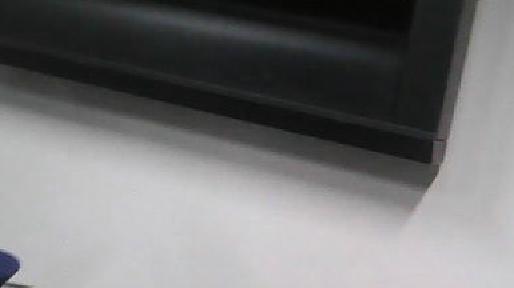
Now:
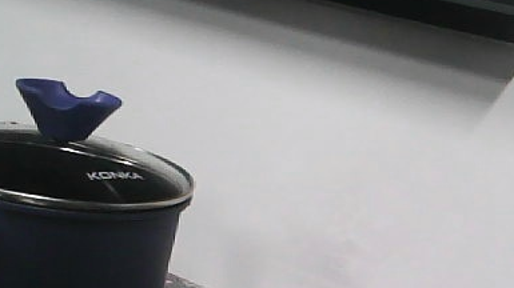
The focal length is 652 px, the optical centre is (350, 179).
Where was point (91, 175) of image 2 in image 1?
out of view
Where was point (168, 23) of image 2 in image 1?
[85, 132]
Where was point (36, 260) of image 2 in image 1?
out of view
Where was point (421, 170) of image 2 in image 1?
[346, 276]
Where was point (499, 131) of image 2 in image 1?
[419, 237]
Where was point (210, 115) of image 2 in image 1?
[132, 225]
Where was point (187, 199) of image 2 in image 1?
out of view
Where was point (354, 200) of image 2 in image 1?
out of view
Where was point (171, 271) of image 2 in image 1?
out of view
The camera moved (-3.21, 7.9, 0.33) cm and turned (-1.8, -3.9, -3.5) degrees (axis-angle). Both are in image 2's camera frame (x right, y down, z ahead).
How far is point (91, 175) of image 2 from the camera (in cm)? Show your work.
Match in image 1: out of view, so can't triangulate
Depth by eye ~ 39.0 cm
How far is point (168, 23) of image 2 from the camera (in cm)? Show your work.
Match in image 1: (85, 132)
Lens distortion: small
Corrected for the turn = (85, 132) rotated by (1.8, 3.9, 3.5) degrees = (139, 98)
Disparity in y = 98 - 23 = 75 px
Pixels from centre = 98 - 179 = -81 px
Depth = (focal length * move down - pixels from centre * move ahead) / disparity = (652 * 7.9 - (-81) * 0.33) / 75 = (5150.8 - (-26.73)) / 75 = 5177.53 / 75 = 69.0 cm
